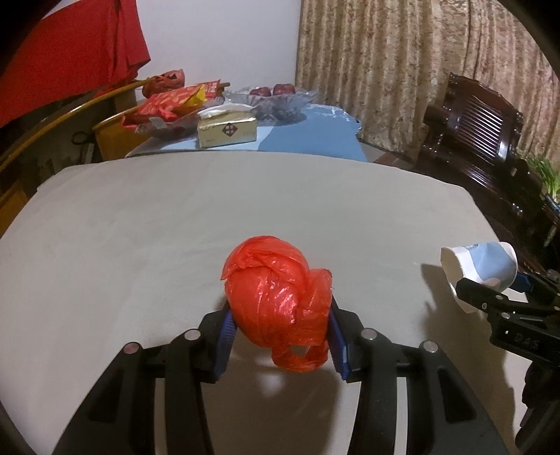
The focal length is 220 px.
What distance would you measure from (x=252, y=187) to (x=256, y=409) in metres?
0.25

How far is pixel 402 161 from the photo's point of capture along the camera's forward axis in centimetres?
159.6

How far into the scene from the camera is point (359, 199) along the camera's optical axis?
271 millimetres

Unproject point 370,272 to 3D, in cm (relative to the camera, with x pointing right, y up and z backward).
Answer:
(8.6, -3.3, -18.9)

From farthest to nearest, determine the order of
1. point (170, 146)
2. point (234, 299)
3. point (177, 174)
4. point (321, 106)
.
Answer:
point (321, 106) > point (170, 146) > point (177, 174) > point (234, 299)

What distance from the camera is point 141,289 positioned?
0.551ft

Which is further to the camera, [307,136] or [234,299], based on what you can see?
[307,136]

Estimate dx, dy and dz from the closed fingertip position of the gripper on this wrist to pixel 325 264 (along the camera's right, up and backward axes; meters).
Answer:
(0.042, 0.011, -0.066)

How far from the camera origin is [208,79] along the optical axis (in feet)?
4.08

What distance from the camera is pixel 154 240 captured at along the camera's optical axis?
0.21 m

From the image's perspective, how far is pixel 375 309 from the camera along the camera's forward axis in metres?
0.16

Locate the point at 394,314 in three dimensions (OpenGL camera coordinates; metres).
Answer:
(0.099, -0.065, -0.158)

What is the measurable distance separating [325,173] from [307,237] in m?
0.14

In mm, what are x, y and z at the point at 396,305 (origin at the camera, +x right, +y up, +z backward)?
(103, -60, -164)

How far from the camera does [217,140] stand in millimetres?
379

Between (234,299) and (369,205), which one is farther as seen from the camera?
(369,205)

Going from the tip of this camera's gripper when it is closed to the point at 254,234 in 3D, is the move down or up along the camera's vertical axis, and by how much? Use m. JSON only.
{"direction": "up", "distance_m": 0.039}

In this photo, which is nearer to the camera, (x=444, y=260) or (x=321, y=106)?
(x=444, y=260)

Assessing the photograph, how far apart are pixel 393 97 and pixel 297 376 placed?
6.975ft

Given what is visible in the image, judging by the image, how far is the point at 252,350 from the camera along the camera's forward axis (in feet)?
0.46

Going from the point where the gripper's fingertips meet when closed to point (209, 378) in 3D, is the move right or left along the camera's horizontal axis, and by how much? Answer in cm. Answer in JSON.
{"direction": "left", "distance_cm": 2.5}

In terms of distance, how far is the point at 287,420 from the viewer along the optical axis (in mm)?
103

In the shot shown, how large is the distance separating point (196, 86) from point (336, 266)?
577 mm

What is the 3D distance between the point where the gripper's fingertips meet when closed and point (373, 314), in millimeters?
89

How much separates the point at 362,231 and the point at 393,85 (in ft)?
6.48

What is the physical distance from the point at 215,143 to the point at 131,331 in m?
0.36

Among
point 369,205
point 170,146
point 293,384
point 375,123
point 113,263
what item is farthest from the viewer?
point 375,123
